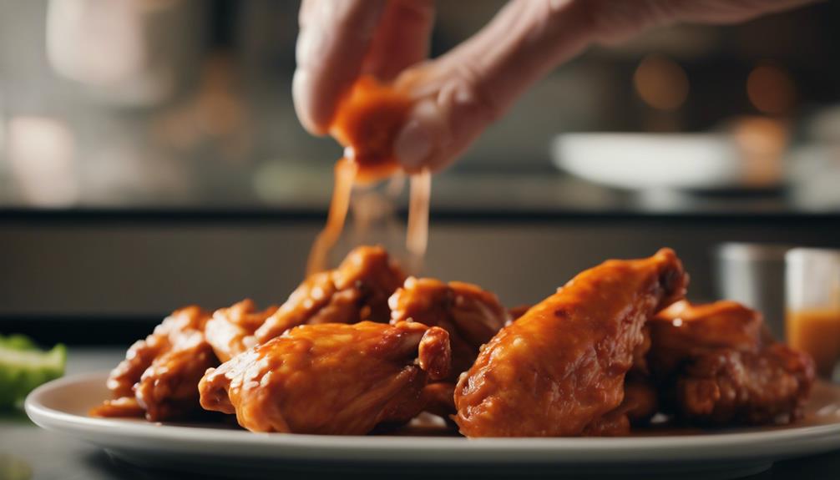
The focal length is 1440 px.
**Question:** Check whether the distance from the camera to the white ceramic dish near 657,161 is below 0.9 metres.
(A) Yes (B) No
**Answer:** (B) No

**Question:** Depth reading at the glazed chicken piece near 330,378?
(A) 0.85 metres (B) 2.74 metres (C) 1.53 metres (D) 0.48 metres
**Answer:** (D) 0.48 metres

**Question:** How far off is the pile of chicken wings near 469,357 from whoever took this picture?
(A) 0.54 metres (B) 0.32 metres
**Answer:** (A) 0.54 metres

